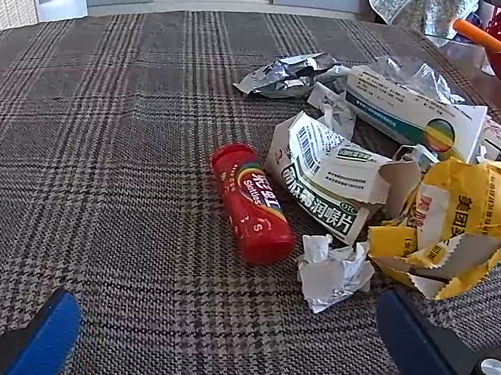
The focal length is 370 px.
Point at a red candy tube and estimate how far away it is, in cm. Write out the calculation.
Position in the image: (252, 203)
Endpoints: (226, 215), (274, 194)
Apparent size = √((274 - 226)² + (215 - 194)²) = 52 px
Real size ≈ 3.5 cm
Depth = focal length × real size / apparent size = 370 × 3.5 / 52 = 24.9 cm
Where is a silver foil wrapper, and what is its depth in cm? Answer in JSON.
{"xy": [282, 73], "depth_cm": 35.7}
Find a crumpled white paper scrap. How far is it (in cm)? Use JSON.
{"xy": [333, 273], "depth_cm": 19.6}
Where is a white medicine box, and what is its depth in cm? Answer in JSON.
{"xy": [412, 115], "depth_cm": 28.8}
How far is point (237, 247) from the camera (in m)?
0.249
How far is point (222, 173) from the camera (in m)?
0.265
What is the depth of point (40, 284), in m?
0.217
